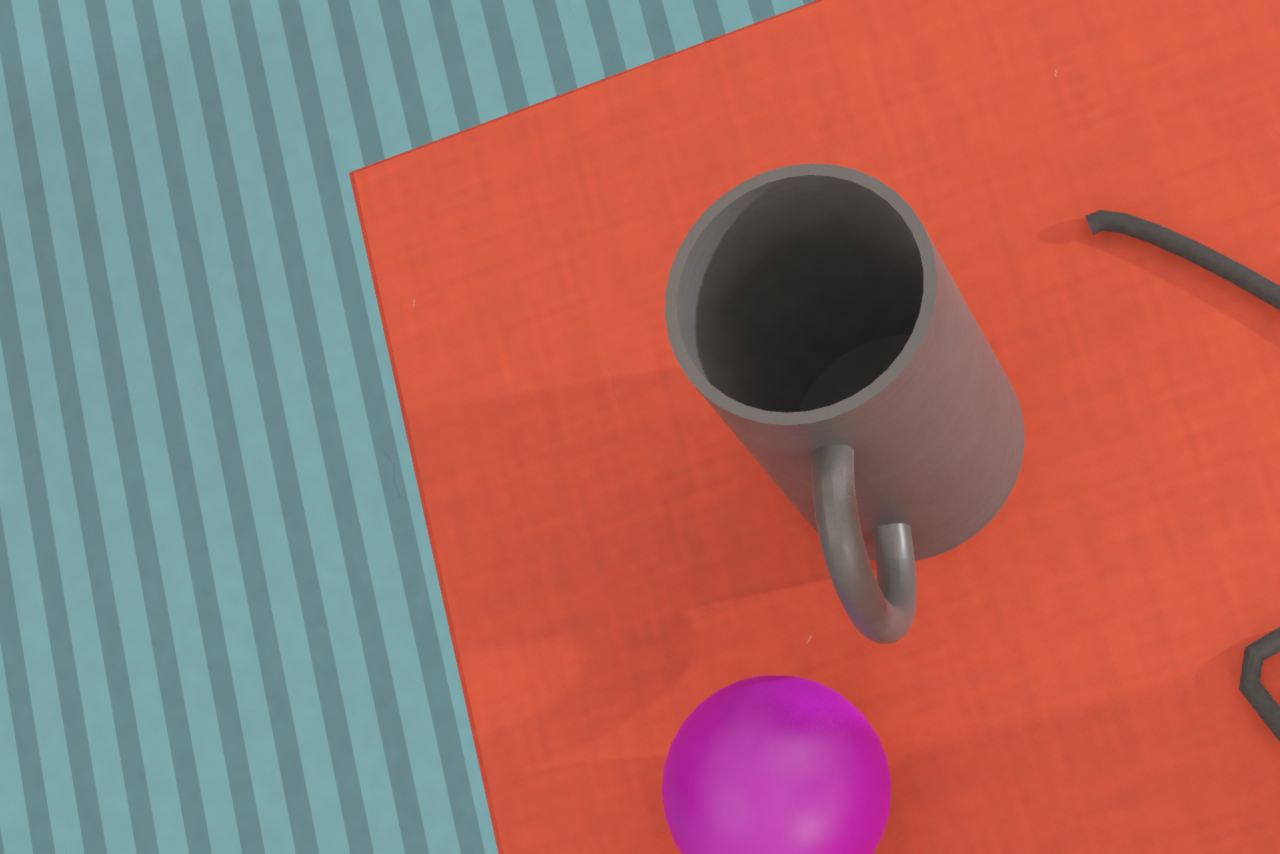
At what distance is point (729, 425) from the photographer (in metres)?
0.72

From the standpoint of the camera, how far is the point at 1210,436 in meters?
0.78

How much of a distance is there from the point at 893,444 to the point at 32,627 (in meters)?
0.96

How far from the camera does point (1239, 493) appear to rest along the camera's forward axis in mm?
776

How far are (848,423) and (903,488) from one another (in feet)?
0.17

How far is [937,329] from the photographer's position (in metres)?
0.70

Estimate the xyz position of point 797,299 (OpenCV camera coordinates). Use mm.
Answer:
(40, -32, 777)

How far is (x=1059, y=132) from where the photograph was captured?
823 mm

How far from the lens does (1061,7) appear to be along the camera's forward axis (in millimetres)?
835

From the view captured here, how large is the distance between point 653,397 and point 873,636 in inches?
5.11

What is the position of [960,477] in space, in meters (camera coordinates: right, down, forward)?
(0.080, 0.013, 0.759)

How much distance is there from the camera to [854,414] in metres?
0.70

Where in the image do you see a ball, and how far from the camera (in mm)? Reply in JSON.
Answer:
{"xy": [776, 773], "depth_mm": 729}

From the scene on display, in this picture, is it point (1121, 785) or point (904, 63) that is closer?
point (1121, 785)

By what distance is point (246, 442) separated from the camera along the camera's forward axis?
1594mm

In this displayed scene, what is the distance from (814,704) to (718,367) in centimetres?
8.5

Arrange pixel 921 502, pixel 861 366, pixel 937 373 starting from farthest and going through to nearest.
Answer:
pixel 861 366, pixel 921 502, pixel 937 373

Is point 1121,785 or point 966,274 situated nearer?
point 1121,785
